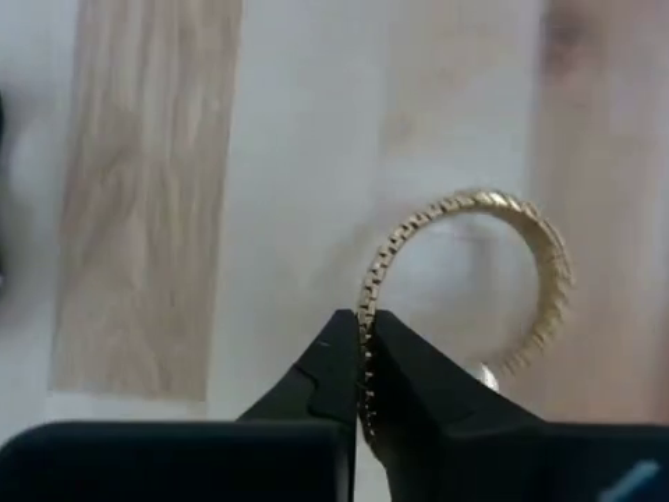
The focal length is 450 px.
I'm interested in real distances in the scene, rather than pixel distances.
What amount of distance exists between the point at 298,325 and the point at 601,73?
11.2cm

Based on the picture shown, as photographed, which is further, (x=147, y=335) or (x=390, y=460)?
(x=147, y=335)

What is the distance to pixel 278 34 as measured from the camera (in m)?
0.13

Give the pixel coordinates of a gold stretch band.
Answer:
(496, 272)

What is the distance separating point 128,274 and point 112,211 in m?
0.02

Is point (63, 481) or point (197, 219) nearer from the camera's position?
point (63, 481)

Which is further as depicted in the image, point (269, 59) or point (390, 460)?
point (269, 59)

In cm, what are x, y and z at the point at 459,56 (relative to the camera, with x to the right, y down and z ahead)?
(3.5, -5.5, 12.9)

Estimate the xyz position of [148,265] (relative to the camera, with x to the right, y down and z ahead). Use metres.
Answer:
(-0.053, 0.004, 0.126)

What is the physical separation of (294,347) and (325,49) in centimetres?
8.5

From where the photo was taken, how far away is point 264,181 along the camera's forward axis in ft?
0.42

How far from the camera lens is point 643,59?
131mm

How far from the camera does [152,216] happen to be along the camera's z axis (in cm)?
12.6

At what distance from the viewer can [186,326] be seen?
0.13 meters

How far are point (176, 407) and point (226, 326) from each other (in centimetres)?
2.7

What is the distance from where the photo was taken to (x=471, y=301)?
13.0 cm

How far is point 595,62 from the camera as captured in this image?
0.428ft

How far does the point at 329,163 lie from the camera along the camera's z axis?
0.13 m
